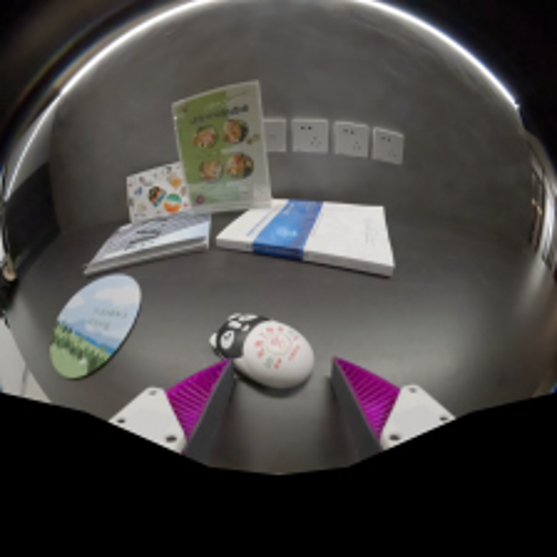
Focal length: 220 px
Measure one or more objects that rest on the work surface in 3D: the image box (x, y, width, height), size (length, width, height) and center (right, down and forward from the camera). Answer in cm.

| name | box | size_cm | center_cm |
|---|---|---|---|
| white panda computer mouse | [209, 313, 104, 75] | [9.1, 4.7, 4.7] | [-1.6, 6.6, 18.2] |

